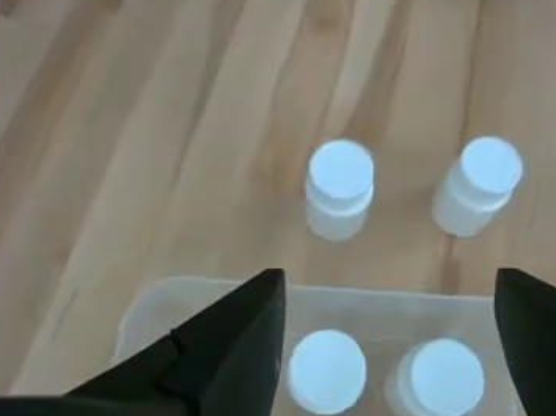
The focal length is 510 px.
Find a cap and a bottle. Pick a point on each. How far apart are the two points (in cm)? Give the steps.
Cap: at (327, 371), depth ≈ 23.5 cm
Bottle: at (473, 195), depth ≈ 29.5 cm
Offset in the image plane ≈ 11.5 cm
Depth offset = 29.5 - 23.5 = 6.0 cm
Distance = √(offset in the image plane² + depth offset²) = √(11.5² + 6.0²) = 13.0 cm
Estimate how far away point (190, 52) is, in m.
0.383
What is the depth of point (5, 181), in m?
0.333
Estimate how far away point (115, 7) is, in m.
0.392
